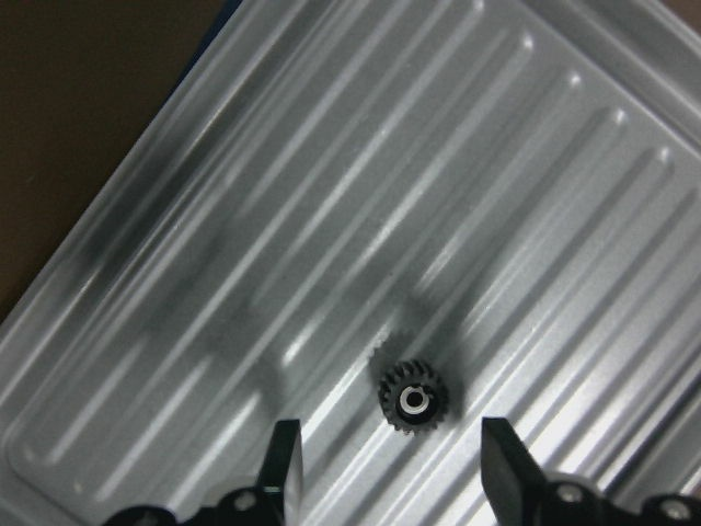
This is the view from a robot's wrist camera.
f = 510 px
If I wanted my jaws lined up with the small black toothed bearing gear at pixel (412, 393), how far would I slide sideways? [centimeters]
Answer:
0.7 cm right
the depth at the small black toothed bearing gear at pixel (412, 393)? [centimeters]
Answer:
16.0 cm
